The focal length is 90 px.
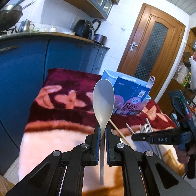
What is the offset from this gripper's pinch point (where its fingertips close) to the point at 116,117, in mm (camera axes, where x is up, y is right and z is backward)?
(-16, 46, -140)

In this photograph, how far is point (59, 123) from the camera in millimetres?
192

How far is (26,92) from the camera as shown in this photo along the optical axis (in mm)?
424

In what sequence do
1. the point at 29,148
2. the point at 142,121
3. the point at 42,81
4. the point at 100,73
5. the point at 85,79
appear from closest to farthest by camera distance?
the point at 29,148 < the point at 142,121 < the point at 85,79 < the point at 42,81 < the point at 100,73

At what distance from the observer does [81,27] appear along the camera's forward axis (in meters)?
0.90

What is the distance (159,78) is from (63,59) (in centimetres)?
147.9

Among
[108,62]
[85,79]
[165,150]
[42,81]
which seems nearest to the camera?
[165,150]

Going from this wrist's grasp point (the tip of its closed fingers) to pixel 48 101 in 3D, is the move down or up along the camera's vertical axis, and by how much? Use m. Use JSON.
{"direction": "up", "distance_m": 0.033}

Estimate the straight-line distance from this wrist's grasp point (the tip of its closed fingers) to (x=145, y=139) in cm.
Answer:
11.3

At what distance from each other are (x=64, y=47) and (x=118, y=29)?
118.1 cm

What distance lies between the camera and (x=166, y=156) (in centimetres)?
17.0

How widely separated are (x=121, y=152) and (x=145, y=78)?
5.316ft

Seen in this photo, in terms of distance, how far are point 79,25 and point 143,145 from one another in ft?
4.25

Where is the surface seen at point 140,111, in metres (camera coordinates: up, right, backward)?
(-0.047, 0.156, -0.317)

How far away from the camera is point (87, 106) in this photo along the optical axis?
288mm

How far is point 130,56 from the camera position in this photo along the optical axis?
1.35 m

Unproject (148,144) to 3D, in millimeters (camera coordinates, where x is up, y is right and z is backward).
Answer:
(-127, 139, -204)

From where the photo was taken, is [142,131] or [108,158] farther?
[142,131]

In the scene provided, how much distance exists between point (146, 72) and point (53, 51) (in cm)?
141.7

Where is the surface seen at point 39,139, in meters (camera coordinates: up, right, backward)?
(-0.079, -0.116, -0.144)

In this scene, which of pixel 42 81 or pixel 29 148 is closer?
pixel 29 148

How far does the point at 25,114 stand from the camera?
45.6 cm

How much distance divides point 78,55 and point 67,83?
1.845 ft

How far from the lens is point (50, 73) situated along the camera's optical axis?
39.6cm

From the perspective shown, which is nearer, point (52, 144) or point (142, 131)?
point (52, 144)

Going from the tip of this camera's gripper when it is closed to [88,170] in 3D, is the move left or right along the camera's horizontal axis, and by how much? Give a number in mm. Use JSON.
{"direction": "left", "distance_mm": 25}

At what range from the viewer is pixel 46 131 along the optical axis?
0.16 metres
